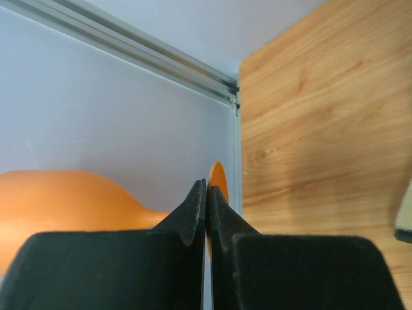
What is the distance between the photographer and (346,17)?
24.8 cm

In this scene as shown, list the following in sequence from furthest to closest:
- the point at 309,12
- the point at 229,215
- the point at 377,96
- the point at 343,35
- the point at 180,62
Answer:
the point at 180,62 → the point at 309,12 → the point at 343,35 → the point at 377,96 → the point at 229,215

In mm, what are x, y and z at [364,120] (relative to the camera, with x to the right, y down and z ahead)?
(133, -32, 214)

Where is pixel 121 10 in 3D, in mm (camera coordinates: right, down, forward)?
(-104, -171, 291)

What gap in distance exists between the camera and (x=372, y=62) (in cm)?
21.9

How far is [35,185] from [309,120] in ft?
0.806

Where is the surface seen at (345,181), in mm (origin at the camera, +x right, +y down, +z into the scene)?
(118, 21, 217)

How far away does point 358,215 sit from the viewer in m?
0.202

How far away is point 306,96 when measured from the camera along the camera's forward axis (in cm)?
26.7

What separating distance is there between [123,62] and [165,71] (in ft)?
0.188

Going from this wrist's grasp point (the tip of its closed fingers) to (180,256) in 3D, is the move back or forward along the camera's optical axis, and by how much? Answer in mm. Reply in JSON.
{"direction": "back", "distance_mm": 105}

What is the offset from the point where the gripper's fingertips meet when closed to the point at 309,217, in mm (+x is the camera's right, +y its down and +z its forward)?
(94, 39, 87)

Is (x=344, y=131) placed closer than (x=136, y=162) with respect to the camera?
Yes

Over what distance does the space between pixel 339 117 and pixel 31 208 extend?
256 mm

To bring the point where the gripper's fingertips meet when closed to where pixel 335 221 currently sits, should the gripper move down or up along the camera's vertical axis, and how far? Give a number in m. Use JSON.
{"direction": "down", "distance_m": 0.037}

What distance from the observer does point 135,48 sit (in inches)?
12.56

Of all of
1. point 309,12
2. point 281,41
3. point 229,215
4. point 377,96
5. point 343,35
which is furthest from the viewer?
point 281,41

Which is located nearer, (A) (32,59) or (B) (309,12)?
(A) (32,59)

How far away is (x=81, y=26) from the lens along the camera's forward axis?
28.3 cm

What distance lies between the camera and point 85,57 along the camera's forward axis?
29.3 centimetres

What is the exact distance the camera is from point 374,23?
22.4 cm

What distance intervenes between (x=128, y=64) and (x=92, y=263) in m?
0.335

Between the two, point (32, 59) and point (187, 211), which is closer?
point (187, 211)

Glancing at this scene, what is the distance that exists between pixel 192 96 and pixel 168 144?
9.0 centimetres

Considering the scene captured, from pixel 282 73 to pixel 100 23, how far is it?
0.224 meters

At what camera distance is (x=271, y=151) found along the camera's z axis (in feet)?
0.951

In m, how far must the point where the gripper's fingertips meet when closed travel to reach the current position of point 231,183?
0.224
